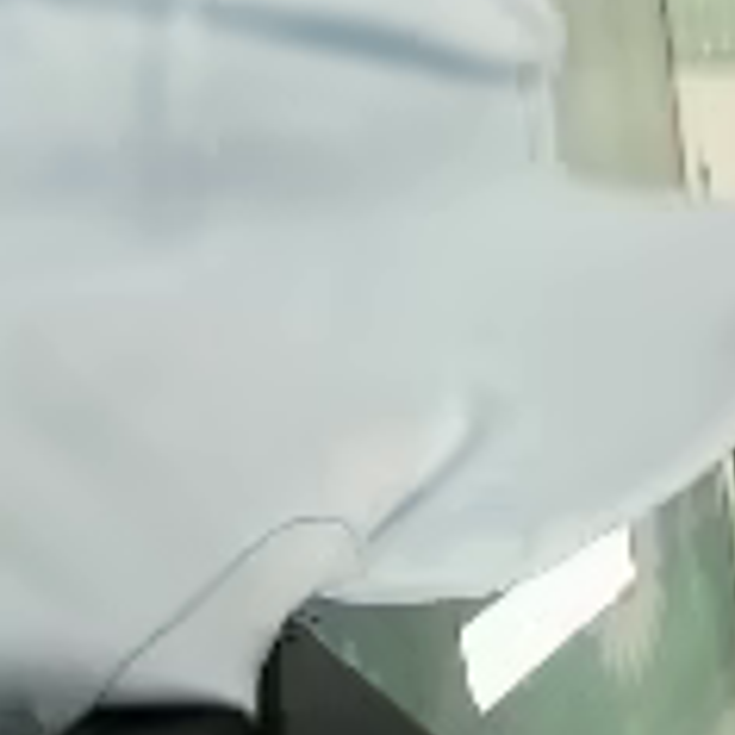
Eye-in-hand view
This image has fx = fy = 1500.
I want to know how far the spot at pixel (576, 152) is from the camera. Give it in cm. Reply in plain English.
It's roughly 79.9 centimeters from the lens.
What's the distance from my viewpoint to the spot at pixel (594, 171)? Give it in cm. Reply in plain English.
About 81.7 centimeters.
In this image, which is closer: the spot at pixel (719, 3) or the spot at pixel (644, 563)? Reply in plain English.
Closer: the spot at pixel (644, 563)
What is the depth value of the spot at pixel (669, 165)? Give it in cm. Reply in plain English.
It's about 92.6 centimeters away.
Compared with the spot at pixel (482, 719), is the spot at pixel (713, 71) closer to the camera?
no
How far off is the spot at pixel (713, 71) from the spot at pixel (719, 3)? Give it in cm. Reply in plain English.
They're about 5.4 centimeters apart.
